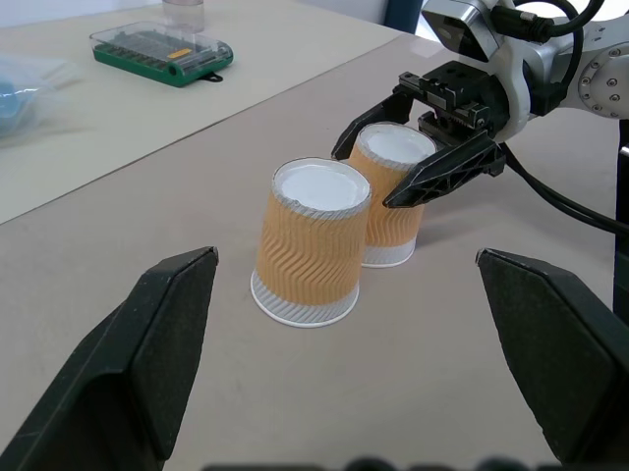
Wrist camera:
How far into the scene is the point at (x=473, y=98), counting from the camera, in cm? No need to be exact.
About 25 cm.
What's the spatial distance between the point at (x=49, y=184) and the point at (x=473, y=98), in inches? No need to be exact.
The distance is about 13 in.
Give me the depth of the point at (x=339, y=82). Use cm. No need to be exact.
Estimated at 53 cm.
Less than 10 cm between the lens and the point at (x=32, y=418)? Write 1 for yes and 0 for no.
1
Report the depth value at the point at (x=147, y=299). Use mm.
70 mm from the camera.
